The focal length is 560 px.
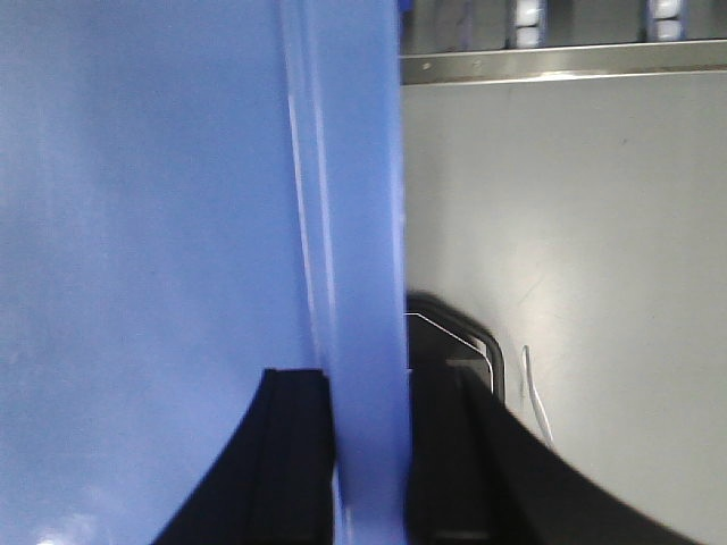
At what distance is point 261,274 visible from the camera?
0.565 feet

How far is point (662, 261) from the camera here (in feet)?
3.188

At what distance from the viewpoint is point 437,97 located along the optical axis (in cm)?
113.1

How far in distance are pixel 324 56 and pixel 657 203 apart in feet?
3.304

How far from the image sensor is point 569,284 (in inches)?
37.87

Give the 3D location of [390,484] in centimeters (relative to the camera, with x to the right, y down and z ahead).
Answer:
(0.5, 3.9, 9.6)

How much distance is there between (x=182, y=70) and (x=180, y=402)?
10.2 cm

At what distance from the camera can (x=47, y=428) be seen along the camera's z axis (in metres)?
0.187

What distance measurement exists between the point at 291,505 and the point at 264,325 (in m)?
0.105

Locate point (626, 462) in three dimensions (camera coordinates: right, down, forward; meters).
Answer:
(0.466, 0.368, 1.000)

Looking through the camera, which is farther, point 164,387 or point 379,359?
point 164,387

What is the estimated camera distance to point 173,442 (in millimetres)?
186

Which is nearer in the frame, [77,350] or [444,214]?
[77,350]

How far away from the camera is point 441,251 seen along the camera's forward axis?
3.473ft

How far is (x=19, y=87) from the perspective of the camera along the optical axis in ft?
0.534

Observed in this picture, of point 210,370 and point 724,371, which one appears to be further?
point 724,371

